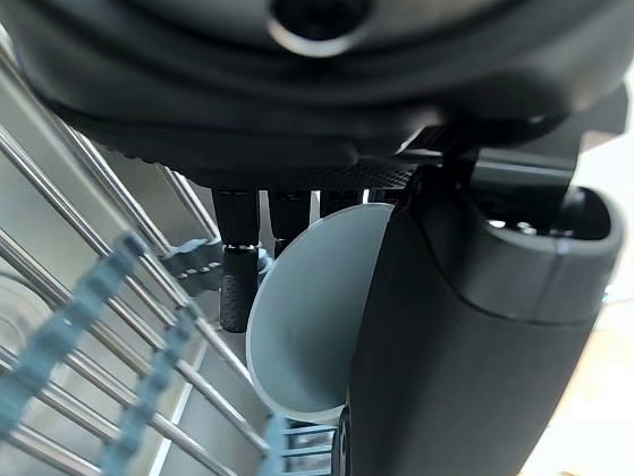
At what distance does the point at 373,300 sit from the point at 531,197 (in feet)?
0.12

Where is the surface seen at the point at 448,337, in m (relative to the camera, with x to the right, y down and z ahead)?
(0.024, 0.018, 0.063)

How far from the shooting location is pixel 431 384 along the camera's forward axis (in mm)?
67

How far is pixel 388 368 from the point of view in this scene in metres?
0.07

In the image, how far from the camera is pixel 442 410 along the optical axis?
0.07 metres

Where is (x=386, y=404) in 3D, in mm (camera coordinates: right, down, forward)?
(15, 37, 76)

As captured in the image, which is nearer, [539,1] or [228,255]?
[539,1]

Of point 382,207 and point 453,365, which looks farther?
point 382,207

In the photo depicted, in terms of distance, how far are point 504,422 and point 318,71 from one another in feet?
0.25

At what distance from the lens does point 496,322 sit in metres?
0.06

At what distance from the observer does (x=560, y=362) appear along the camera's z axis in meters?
0.06

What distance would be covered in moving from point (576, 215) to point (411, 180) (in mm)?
30

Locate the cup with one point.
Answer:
(310, 317)

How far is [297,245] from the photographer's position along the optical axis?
0.12 meters

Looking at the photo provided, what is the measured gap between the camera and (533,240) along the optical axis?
5.5 cm

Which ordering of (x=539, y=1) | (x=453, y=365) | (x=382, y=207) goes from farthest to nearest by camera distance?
(x=382, y=207)
(x=453, y=365)
(x=539, y=1)

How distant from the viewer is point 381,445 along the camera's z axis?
0.08 meters
